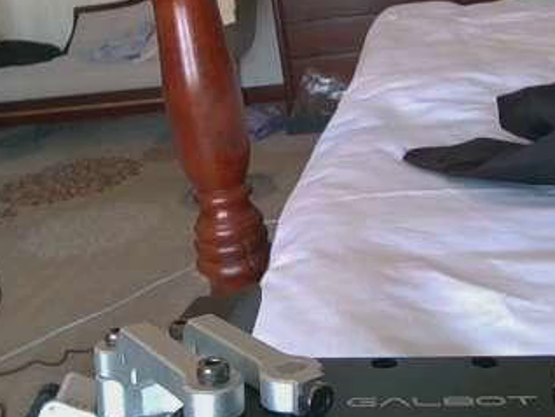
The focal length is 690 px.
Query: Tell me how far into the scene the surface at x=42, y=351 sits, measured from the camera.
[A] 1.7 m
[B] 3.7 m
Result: A
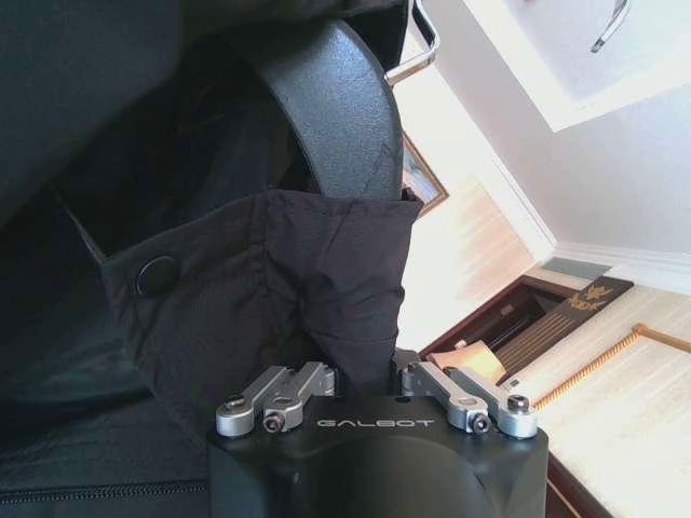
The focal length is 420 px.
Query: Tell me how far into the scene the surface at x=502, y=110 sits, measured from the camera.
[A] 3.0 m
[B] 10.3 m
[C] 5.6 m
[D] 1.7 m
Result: A
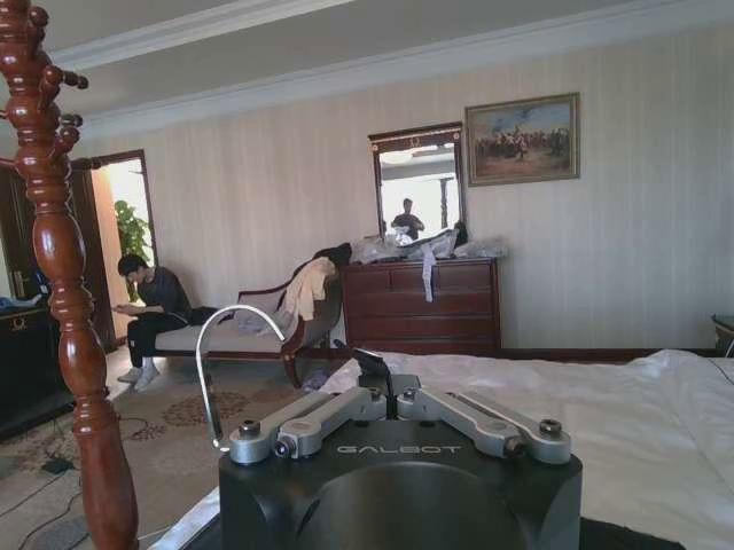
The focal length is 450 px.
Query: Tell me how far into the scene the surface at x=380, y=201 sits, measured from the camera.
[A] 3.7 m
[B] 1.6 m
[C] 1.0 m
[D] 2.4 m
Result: A
